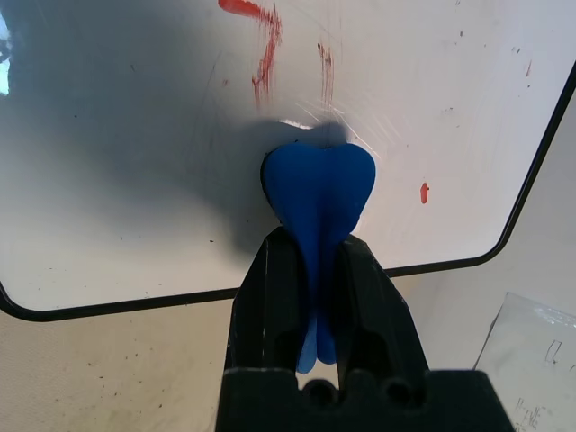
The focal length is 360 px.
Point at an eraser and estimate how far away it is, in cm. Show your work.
Position in the image: (320, 193)
Opposite edges: (319, 147), (319, 358)
Span in pixels = 358 - 147 = 211 px
True span ≈ 6.8 cm
Distance = focal length · true span / span in pixels = 360 · 6.8 / 211 = 11.6 cm
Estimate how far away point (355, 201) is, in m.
0.110
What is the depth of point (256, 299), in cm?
8.8
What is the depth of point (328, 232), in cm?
11.0
